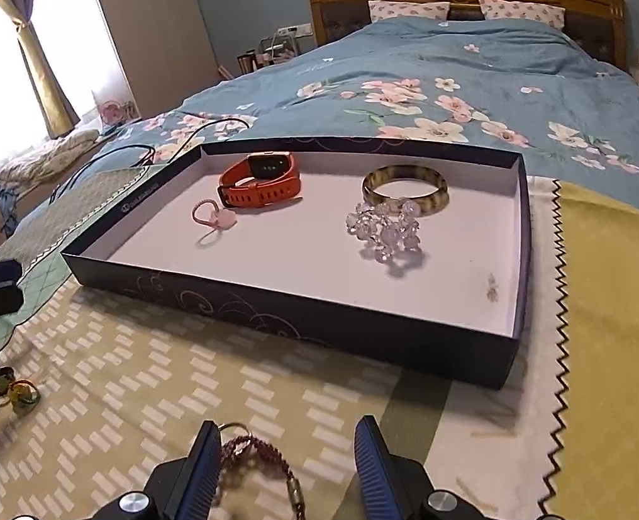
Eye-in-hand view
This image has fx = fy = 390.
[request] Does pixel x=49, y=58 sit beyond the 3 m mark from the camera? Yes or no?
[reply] No
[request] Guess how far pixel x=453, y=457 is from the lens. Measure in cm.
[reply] The camera is 12.3 cm from pixel x=453, y=457.
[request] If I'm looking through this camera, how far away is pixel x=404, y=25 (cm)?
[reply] Estimated at 164.5 cm.
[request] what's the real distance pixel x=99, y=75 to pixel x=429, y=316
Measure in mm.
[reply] Just about 2859 mm.
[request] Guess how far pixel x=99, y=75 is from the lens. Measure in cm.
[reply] 216.2 cm, roughly.
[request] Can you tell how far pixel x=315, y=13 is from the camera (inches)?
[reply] Somewhere near 81.7 in.
